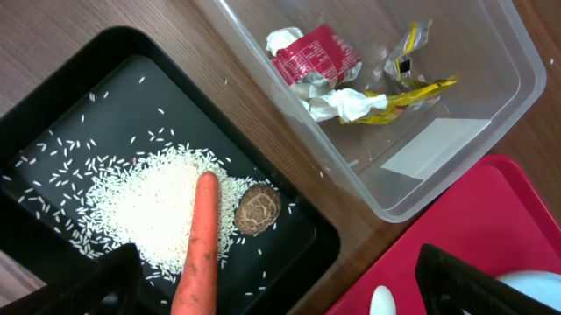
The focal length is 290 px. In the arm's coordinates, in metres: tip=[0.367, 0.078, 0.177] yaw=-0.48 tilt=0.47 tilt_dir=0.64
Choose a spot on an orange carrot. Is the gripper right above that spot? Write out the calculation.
Orange carrot: pixel (195, 293)
Going straight down, the gripper lands at: (238, 185)
Error right in the picture ≈ -0.038 m
Error up in the picture ≈ -0.087 m
Picture right, in the arm's axes = (cos(yaw), sin(yaw)) = (cos(-0.48), sin(-0.48)) = (0.887, -0.462)
Picture up, in the arm's axes = (-sin(yaw), cos(yaw)) = (0.462, 0.887)
Move = error right × picture right + error up × picture up = -0.038 × (0.887, -0.462) + (-0.087) × (0.462, 0.887) = (-0.074, -0.060) m
New position = tip + move = (0.367, 0.078) + (-0.074, -0.060) = (0.293, 0.018) m
Distance to move = √((-0.074)² + (-0.060)²) = 0.095 m
Lined up (within 0.02 m)? 0.095 ≥ 0.02, so no
